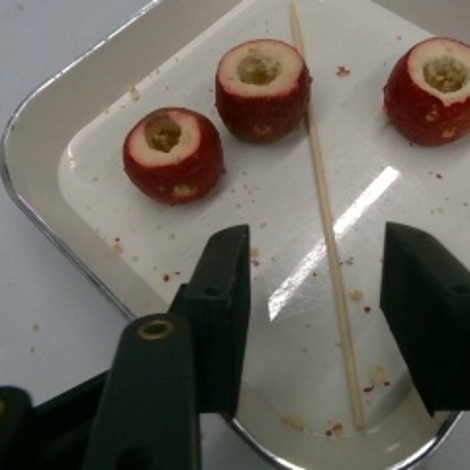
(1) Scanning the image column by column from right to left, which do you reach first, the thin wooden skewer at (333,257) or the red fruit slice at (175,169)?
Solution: the thin wooden skewer
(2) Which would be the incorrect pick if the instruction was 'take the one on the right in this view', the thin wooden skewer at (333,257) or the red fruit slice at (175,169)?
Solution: the red fruit slice
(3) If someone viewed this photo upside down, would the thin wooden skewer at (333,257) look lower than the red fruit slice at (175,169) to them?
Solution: no
